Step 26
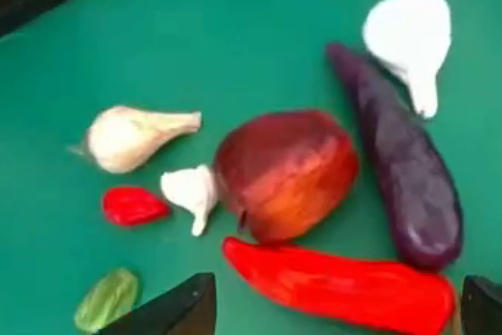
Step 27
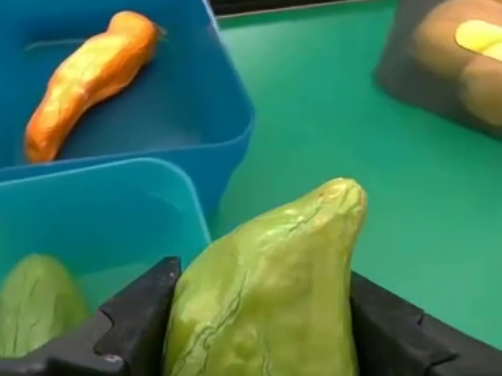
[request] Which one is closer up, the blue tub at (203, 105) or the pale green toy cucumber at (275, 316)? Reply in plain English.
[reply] Looking at the blue tub at (203, 105) and the pale green toy cucumber at (275, 316), the camera sits closer to the pale green toy cucumber.
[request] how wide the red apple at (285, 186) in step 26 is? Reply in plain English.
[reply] For the red apple at (285, 186) in step 26, the width is 3 in.
